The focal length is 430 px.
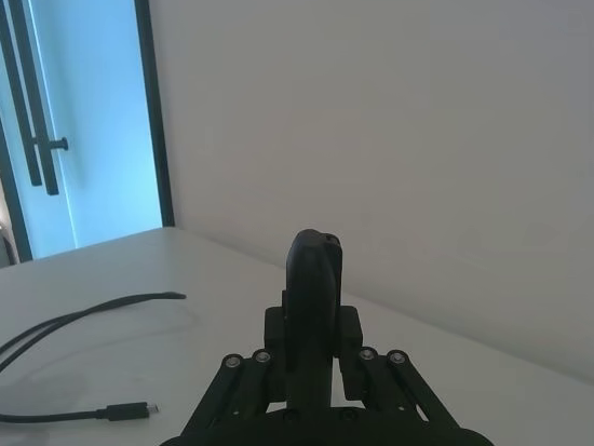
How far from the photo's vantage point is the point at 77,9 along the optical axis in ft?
3.102

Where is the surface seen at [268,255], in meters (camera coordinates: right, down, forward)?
(-0.040, 0.046, 0.597)

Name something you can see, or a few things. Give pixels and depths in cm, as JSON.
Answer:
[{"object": "blue-lit doorway", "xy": [66, 100], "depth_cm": 110.3}]

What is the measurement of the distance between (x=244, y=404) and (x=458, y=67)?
0.337 metres

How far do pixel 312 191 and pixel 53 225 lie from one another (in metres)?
1.259

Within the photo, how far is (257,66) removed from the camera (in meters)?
0.529

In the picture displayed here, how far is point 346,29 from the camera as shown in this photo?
0.432m

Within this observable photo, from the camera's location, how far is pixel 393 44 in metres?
0.400

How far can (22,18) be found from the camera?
44.79 inches

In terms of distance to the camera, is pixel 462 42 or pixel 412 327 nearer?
pixel 462 42

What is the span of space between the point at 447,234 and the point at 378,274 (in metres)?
0.097

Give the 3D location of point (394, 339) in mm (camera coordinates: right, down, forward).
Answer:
(89, 106, 384)

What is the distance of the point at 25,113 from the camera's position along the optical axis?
123.0 centimetres

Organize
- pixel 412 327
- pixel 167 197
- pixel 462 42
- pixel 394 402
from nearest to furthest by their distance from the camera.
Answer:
pixel 394 402, pixel 462 42, pixel 412 327, pixel 167 197

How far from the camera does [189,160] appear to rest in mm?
684

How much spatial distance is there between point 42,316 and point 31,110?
984mm

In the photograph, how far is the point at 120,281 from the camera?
515mm

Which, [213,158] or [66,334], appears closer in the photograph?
[66,334]
